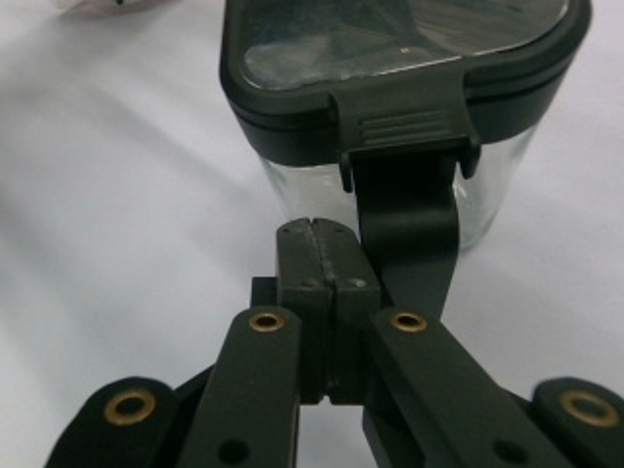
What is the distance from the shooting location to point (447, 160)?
7.7 cm

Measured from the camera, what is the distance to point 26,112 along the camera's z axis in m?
0.24

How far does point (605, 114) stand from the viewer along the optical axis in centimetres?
17.0

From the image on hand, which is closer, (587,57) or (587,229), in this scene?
(587,229)

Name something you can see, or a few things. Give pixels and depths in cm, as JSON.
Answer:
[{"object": "latch", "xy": [404, 127], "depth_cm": 7.6}, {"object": "jar", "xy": [396, 190], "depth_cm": 8.0}]

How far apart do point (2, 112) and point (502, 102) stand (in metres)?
0.28

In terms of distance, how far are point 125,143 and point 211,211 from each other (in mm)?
70

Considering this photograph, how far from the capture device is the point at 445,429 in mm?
50

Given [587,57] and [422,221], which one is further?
[587,57]

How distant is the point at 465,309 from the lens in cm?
14.5

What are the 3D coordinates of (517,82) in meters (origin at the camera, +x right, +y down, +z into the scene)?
(0.042, -0.031, 0.091)

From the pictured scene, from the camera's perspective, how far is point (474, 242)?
0.506 ft

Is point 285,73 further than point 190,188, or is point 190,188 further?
point 190,188

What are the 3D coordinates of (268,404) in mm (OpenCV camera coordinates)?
(-6, 21, 52)

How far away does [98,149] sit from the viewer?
0.21m

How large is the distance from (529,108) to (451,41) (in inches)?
0.89

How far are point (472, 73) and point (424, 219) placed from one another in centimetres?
3.5

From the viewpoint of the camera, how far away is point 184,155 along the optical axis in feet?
0.65
